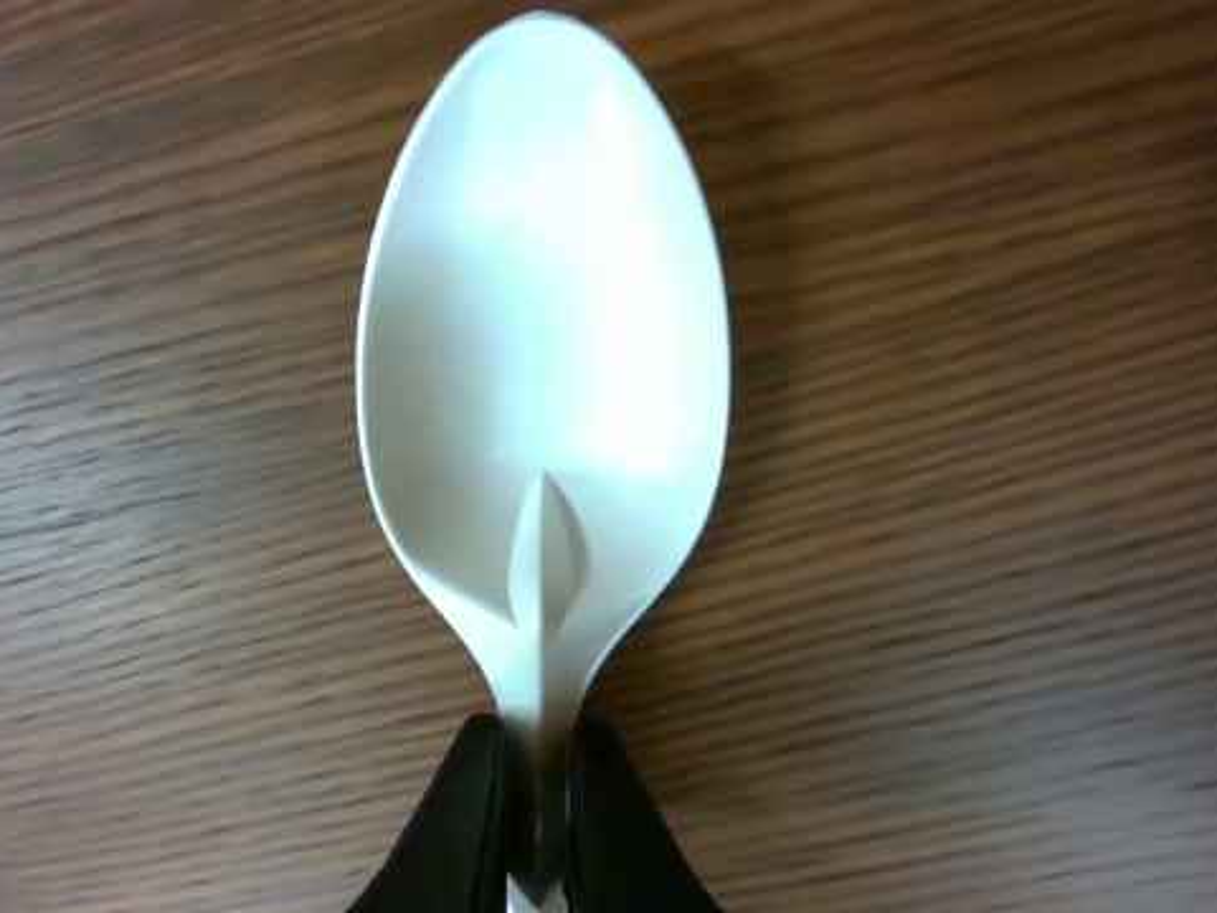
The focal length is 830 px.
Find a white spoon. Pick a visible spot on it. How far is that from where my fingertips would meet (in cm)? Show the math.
Where the fingertips would meet: at (535, 755), depth ≈ 9.5 cm
White spoon: at (541, 308), depth ≈ 8.8 cm
Ahead = object depth − fingertip depth = 8.8 − 9.5 = -0.7 cm
Right of the fingertips ≈ 0.1 cm
Down from the fingertips ≈ -5.0 cm
Distance = √(ahead² + right² + down²) = √((-0.7)² + 0.1² + (-5.0)²) = 5.0 cm
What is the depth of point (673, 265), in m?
0.085
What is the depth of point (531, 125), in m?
0.085
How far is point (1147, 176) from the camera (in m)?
0.084
